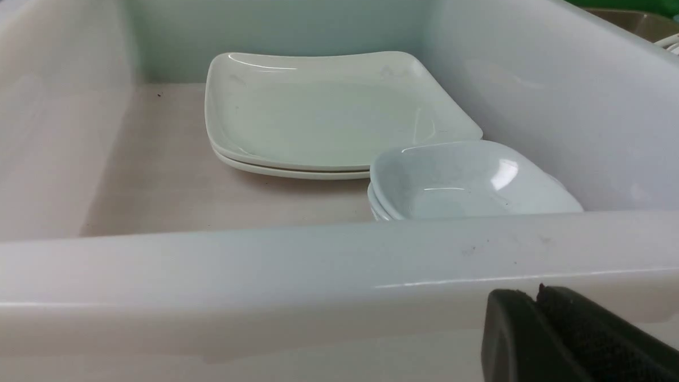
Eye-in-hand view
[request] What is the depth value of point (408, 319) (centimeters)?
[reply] 13.0cm
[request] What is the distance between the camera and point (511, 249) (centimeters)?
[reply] 13.6cm
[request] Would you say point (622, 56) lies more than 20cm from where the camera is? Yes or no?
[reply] yes
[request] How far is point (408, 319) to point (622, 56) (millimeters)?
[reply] 251mm
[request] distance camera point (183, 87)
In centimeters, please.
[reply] 56.2cm
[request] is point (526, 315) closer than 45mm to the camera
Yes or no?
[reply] no
